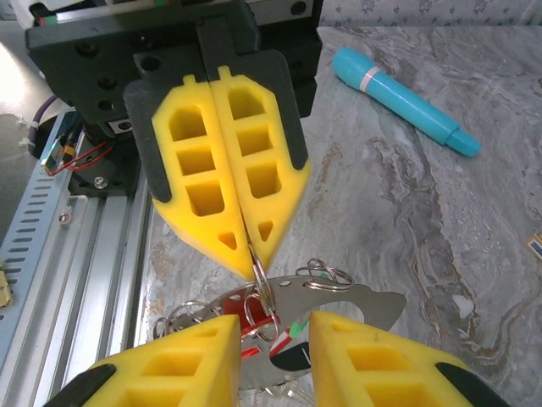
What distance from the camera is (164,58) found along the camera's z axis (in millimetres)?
108

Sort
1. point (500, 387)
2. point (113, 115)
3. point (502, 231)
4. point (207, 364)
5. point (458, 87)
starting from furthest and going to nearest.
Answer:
point (458, 87) > point (502, 231) > point (500, 387) > point (113, 115) > point (207, 364)

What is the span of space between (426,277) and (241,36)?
29.3cm

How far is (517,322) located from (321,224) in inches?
7.79

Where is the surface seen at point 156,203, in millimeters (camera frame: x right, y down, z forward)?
(-35, 0, 100)

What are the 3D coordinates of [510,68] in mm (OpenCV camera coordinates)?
(400, -228, 550)

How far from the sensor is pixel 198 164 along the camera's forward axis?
10.5 centimetres

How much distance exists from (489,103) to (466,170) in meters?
0.161

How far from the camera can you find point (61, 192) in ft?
1.174

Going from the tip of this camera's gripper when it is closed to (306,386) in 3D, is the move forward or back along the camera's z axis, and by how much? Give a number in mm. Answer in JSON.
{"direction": "forward", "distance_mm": 165}

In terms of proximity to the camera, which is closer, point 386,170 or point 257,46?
point 257,46

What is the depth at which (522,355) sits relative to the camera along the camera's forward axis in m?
0.279

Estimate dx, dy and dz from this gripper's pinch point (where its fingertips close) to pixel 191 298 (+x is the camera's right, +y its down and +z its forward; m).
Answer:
(-0.073, 0.050, 0.202)

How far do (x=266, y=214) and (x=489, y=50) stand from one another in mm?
674

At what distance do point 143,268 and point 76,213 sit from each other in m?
0.102

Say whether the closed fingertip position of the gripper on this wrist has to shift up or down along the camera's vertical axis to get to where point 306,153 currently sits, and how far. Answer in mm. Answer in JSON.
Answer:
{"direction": "up", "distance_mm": 51}

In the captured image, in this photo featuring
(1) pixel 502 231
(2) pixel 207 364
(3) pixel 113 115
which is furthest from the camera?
(1) pixel 502 231

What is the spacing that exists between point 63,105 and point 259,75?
0.442 m

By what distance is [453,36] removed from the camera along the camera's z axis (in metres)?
0.605

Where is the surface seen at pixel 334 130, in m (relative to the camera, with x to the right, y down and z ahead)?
(0.083, -0.097, 0.438)

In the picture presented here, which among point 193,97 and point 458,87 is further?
point 458,87

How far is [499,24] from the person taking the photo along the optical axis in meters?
0.664

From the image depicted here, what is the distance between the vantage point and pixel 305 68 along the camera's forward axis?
146mm

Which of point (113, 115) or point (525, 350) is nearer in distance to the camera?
point (113, 115)

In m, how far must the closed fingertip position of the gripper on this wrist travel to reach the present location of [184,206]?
0.045

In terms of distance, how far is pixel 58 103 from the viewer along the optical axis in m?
0.439

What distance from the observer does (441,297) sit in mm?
307
